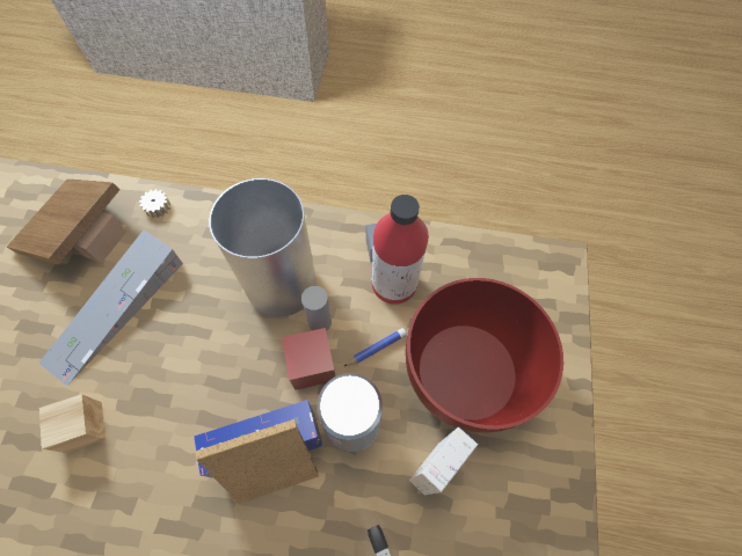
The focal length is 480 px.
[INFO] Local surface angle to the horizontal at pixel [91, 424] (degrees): 90
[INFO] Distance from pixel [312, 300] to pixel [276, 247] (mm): 139
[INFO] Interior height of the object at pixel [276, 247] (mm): 169
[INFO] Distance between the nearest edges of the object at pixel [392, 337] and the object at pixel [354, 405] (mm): 38
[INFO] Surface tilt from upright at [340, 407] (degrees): 90
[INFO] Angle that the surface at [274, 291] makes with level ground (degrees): 90
